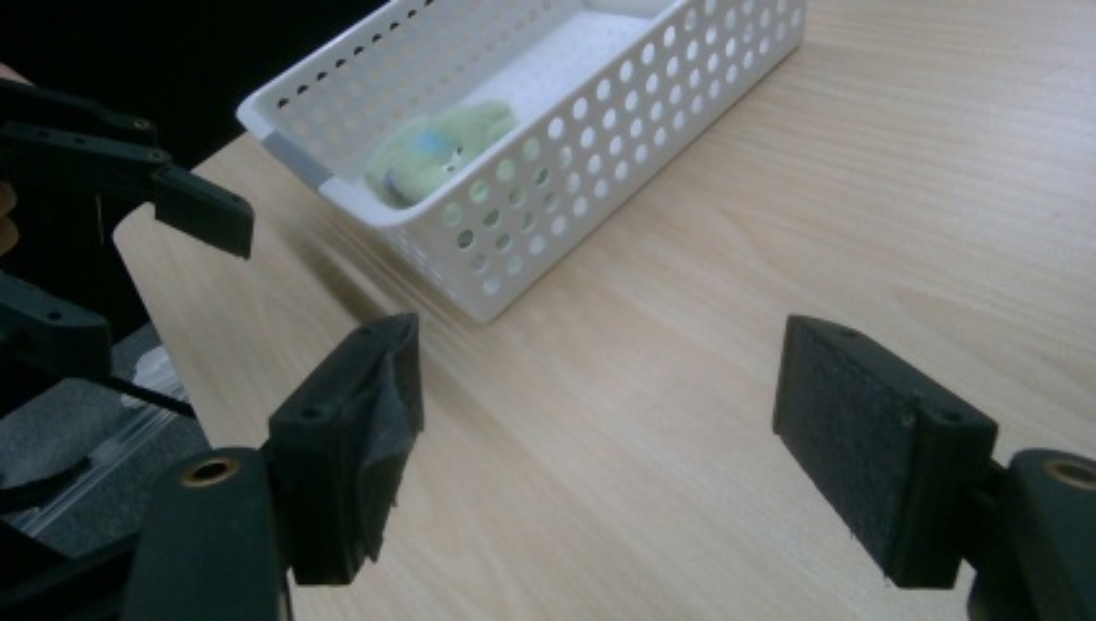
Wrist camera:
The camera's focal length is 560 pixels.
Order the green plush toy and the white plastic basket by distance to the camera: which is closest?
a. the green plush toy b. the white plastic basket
b
